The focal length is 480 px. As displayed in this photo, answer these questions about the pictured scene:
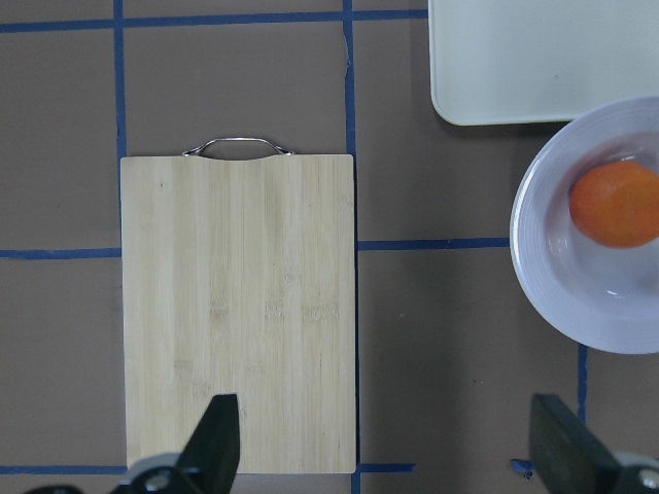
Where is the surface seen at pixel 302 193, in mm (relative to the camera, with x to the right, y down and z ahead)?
(-31, -57, 490)

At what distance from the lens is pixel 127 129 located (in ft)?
1.661

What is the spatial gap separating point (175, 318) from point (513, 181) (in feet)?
1.248

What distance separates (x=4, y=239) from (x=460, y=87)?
511mm

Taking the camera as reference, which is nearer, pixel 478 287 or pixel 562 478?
pixel 562 478

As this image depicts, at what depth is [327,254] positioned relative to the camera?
491mm

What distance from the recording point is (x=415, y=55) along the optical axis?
1.629 ft

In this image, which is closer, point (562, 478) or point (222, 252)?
point (562, 478)

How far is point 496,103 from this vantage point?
0.494m

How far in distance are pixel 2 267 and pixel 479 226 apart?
51.3cm

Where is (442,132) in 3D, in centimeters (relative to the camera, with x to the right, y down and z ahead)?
(11.5, -12.2, 49.9)

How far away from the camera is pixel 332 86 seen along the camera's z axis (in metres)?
0.500

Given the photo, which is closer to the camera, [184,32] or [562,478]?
[562,478]

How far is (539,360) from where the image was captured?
0.503m

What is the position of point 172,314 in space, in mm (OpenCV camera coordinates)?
(-166, 68, 497)

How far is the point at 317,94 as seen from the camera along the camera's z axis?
501 mm

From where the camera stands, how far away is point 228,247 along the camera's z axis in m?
0.494

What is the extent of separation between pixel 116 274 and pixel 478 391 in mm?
405

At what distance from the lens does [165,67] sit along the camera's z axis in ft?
1.651

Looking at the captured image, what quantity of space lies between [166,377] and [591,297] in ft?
1.450

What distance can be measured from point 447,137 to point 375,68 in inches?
4.10
